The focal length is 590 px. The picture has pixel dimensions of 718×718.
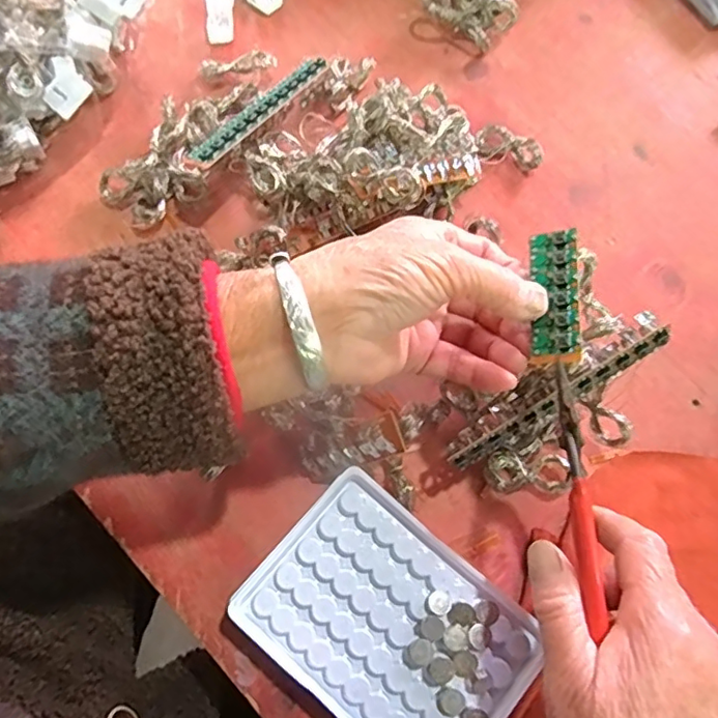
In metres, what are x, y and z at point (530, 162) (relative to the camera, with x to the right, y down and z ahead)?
(0.114, -0.130, 0.403)

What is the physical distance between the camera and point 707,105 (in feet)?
1.469

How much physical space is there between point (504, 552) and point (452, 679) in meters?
0.074

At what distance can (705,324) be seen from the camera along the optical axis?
374mm

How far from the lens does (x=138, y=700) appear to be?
12.57 inches

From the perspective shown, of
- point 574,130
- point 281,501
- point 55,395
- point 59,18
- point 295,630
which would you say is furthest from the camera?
point 574,130

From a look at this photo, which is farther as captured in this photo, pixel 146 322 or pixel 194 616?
pixel 194 616

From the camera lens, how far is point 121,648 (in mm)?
367

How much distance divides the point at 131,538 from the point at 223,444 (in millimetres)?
123

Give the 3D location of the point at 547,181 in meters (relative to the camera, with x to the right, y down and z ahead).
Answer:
(0.126, -0.118, 0.408)

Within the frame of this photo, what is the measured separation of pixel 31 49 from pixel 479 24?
1.006 feet

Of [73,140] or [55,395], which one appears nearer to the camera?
[55,395]

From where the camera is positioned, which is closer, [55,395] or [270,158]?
[55,395]

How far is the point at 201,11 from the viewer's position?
0.449 metres

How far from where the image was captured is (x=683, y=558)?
12.60 inches

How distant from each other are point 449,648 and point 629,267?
0.259m

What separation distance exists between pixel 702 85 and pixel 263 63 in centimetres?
32.3

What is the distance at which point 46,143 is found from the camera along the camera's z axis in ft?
1.310

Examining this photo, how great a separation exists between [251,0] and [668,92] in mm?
319

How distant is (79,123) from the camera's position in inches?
16.15

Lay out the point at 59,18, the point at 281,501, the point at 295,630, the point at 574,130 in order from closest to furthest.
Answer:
the point at 295,630
the point at 281,501
the point at 59,18
the point at 574,130

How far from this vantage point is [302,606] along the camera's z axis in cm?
27.9

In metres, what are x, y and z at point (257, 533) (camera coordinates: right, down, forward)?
(-0.055, 0.095, 0.316)
